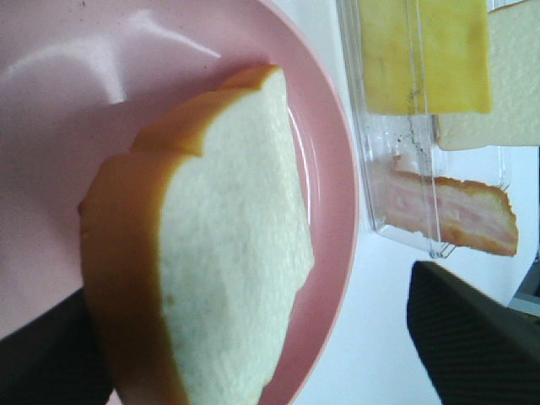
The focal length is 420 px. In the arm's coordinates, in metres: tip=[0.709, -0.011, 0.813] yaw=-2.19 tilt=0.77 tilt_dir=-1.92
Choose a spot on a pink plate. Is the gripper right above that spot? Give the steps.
Pink plate: at (93, 69)
Going straight down, the gripper lands at: (142, 235)
Offset right in the image ≈ -0.018 m
Offset up in the image ≈ 0.065 m
Image right, in the arm's axes = (cos(yaw), sin(yaw)) = (cos(-2.19), sin(-2.19)) = (-0.580, -0.814)
Image up, in the arm's axes = (-sin(yaw), cos(yaw)) = (0.814, -0.580)
Move = offset right × image right + offset up × image up = -0.018 × (-0.580, -0.814) + 0.065 × (0.814, -0.580) = (0.063, -0.023) m
Target = tip + move = (0.709, -0.011) + (0.063, -0.023) = (0.772, -0.034) m
Distance to move = √(0.063² + (-0.023)²) = 0.067 m
Lined up (within 0.02 m)? 0.067 ≥ 0.02, so no
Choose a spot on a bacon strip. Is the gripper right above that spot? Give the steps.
Bacon strip: at (477, 218)
Going straight down, the gripper lands at: (142, 235)
Offset right in the image ≈ 0.162 m
Offset up in the image ≈ -0.005 m (as if seen from straight overhead; perspective puts the point's pixel above the landing spot)
Image right, in the arm's axes = (cos(yaw), sin(yaw)) = (cos(-2.19), sin(-2.19)) = (-0.580, -0.814)
Image up, in the arm's axes = (-sin(yaw), cos(yaw)) = (0.814, -0.580)
Move = offset right × image right + offset up × image up = 0.162 × (-0.580, -0.814) + (-0.005) × (0.814, -0.580) = (-0.098, -0.129) m
Target = tip + move = (0.709, -0.011) + (-0.098, -0.129) = (0.611, -0.140) m
Distance to move = √((-0.098)² + (-0.129)²) = 0.162 m
Lined up (within 0.02 m)? 0.162 ≥ 0.02, so no
